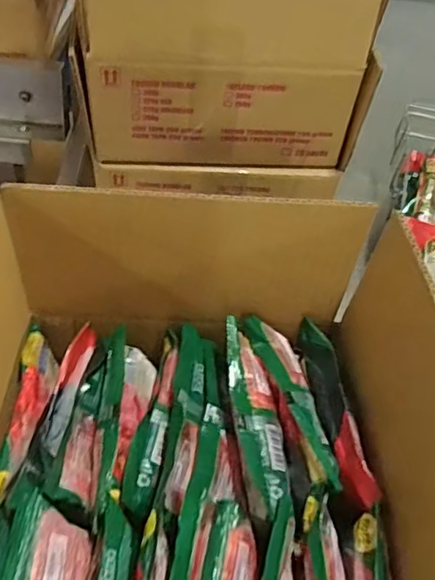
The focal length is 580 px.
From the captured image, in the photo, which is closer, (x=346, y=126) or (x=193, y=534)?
(x=193, y=534)

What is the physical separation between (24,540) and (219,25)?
0.42 meters

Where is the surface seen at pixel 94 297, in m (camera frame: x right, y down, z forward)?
(-0.098, 0.006, 0.452)

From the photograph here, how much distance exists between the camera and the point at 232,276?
1.431 ft

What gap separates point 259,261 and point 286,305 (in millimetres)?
51

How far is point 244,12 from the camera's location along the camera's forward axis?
48.8 centimetres

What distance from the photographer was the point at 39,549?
33.4 centimetres

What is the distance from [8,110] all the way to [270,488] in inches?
26.43

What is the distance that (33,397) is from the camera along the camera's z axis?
16.42 inches

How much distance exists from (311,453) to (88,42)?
0.38 meters

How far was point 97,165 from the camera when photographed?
0.59 m

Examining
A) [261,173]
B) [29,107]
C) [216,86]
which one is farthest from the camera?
[29,107]

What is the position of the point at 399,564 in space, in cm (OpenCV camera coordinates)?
(10.7, 16.2, 35.8)

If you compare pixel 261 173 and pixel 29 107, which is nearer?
pixel 261 173

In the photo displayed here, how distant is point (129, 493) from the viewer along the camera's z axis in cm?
37.9

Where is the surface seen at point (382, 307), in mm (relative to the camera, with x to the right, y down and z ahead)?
(112, 12, 404)

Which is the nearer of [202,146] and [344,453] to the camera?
[344,453]

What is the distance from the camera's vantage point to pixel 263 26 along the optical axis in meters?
0.49

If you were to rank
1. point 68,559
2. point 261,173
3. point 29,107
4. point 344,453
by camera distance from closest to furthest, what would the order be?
point 68,559, point 344,453, point 261,173, point 29,107

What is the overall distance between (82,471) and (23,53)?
574 mm

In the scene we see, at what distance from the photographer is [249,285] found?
44.2cm

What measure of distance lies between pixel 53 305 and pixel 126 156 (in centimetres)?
20.2

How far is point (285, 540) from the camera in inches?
14.23
